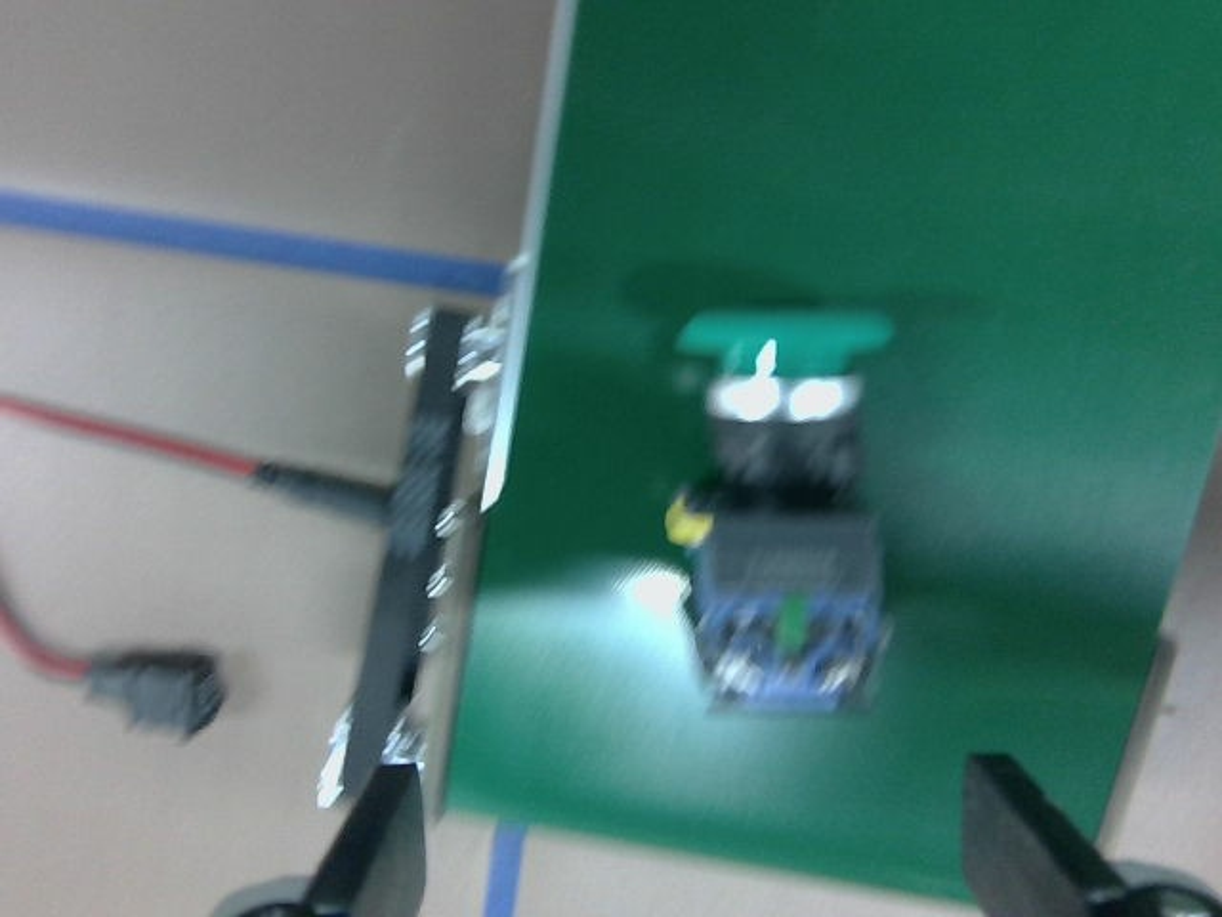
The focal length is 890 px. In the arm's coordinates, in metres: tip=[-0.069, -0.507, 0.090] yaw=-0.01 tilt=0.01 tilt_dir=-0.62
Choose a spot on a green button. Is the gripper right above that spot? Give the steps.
Green button: at (783, 554)
Spot straight below the gripper: (673, 712)
Gap right in the picture ~ 0.022 m
Gap up in the picture ~ 0.036 m
Picture right, in the arm's axes = (cos(yaw), sin(yaw)) = (cos(-0.01), sin(-0.01)) = (1.000, -0.010)
Picture up, in the arm's axes = (-sin(yaw), cos(yaw)) = (0.010, 1.000)
Move = gap right * picture right + gap up * picture up = 0.022 * (1.000, -0.010) + 0.036 * (0.010, 1.000) = (0.022, 0.036) m
New position = tip + move = (-0.069, -0.507) + (0.022, 0.036) = (-0.047, -0.471) m
Length of the move = sqrt(0.022**2 + 0.036**2) = 0.042 m
Lined up (within 0.02 m)? 0.042 >= 0.02, so no
